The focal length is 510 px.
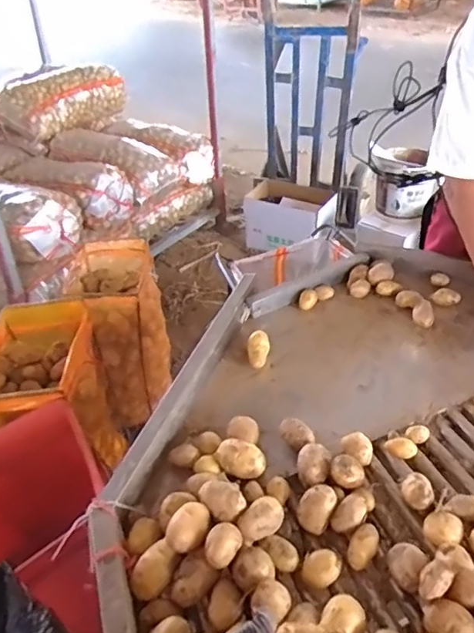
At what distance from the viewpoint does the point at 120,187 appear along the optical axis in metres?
2.20

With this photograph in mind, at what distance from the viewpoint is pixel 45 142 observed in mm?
2623

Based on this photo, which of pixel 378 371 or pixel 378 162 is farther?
pixel 378 162

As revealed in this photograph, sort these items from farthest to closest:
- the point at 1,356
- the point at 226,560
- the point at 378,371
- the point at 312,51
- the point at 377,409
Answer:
the point at 312,51, the point at 1,356, the point at 378,371, the point at 377,409, the point at 226,560

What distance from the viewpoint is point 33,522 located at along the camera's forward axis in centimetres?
122.2

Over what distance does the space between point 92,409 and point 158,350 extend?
363 mm

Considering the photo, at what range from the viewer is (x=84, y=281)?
1.53 meters

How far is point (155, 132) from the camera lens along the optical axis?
2647mm

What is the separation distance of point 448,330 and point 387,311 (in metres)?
0.12

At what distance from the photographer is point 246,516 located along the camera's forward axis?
60.9 centimetres

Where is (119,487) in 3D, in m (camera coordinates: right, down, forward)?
(-0.144, 0.209, 0.670)

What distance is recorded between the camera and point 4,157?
2500 mm

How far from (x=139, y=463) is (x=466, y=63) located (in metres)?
0.79

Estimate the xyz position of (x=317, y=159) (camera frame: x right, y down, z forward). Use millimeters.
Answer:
(418, -826, 2554)

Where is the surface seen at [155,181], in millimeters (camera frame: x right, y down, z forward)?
(-393, -654, 2404)

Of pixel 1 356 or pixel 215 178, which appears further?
pixel 215 178

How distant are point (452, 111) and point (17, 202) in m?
1.70

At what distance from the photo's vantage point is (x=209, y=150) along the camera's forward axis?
102.76 inches

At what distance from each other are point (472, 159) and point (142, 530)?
76.9 cm

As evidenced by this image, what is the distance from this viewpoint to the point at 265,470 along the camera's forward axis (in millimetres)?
708

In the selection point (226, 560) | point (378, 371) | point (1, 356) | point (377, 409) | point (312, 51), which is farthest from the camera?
point (312, 51)

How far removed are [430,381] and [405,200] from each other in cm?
150.7

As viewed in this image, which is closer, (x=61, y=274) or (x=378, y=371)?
(x=378, y=371)
